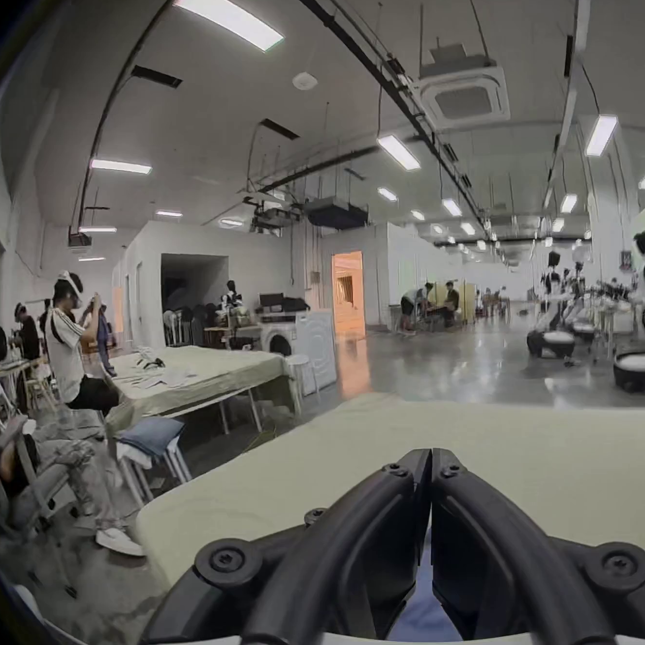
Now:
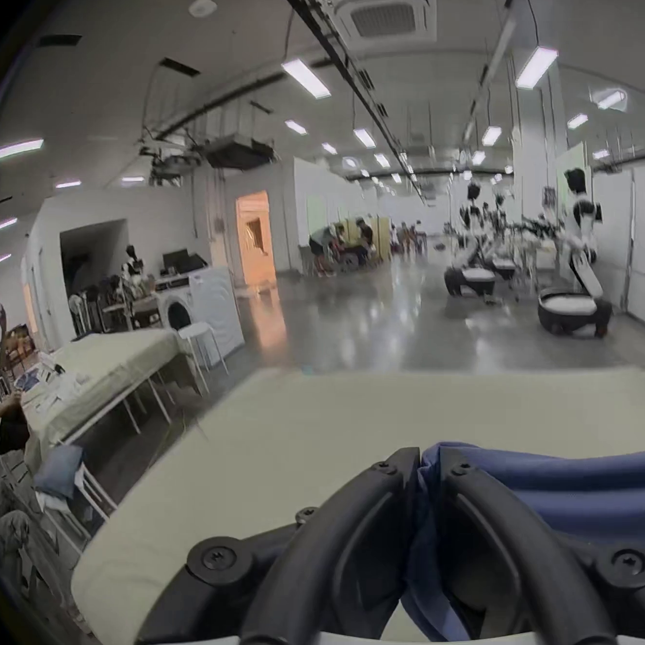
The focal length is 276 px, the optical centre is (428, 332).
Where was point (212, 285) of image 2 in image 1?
[314, 326]
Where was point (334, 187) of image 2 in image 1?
[423, 251]
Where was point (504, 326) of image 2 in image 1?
[581, 385]
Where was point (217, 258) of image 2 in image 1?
[312, 305]
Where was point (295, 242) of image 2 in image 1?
[385, 300]
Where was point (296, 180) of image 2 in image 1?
[388, 243]
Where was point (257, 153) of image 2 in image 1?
[353, 217]
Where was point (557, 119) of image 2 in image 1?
[628, 181]
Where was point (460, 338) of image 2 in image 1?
[539, 395]
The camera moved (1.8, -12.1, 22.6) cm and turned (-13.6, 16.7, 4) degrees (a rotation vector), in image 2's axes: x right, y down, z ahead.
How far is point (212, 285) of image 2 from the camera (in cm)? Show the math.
Same point in image 1: (314, 326)
Lens distortion: too large to triangulate
Depth by eye ≈ 195.0 cm
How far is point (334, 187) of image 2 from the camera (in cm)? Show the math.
Same point in image 1: (423, 251)
Lens distortion: too large to triangulate
Depth by eye ≈ 707.5 cm
